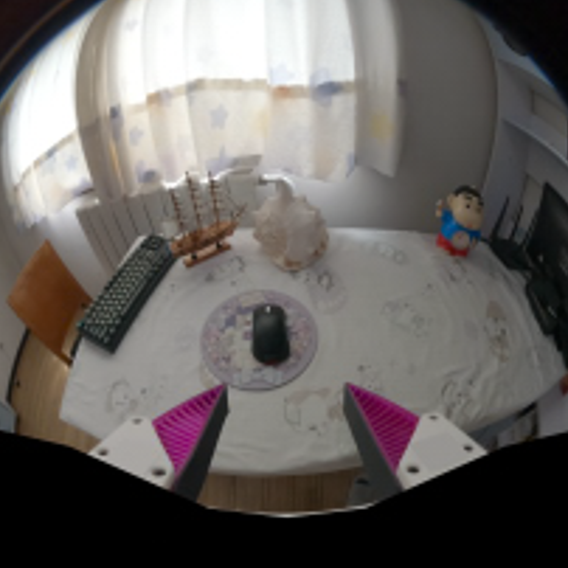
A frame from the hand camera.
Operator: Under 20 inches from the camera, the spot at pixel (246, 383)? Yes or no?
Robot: yes
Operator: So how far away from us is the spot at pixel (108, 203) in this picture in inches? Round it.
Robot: 30
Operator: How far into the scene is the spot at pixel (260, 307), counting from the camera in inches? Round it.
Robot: 19
